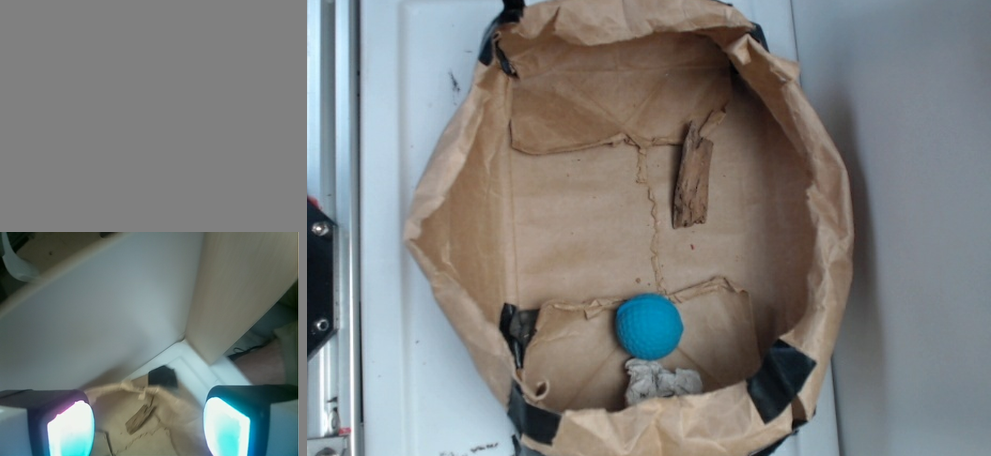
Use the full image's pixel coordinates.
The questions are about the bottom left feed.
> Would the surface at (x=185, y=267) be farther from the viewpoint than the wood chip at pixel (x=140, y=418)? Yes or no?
no
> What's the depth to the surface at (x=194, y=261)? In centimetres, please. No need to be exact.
Roughly 16 centimetres from the viewpoint.
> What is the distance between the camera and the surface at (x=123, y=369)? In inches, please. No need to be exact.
It's roughly 11 inches from the lens.
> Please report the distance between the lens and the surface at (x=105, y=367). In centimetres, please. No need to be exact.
Somewhere near 24 centimetres.
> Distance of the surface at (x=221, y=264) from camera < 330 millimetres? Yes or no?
yes
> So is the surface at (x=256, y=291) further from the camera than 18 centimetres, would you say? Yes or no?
no
